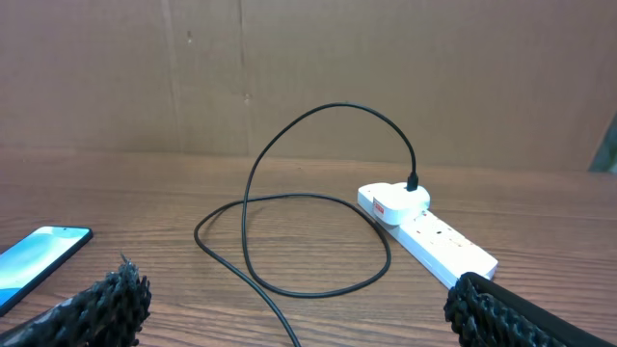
(1) how much left or right till im lined up with the phone
Solution: left by 31.1 centimetres
(2) How far is the phone beyond where the jaws currently end, along the gripper axis?
Solution: 21.4 centimetres
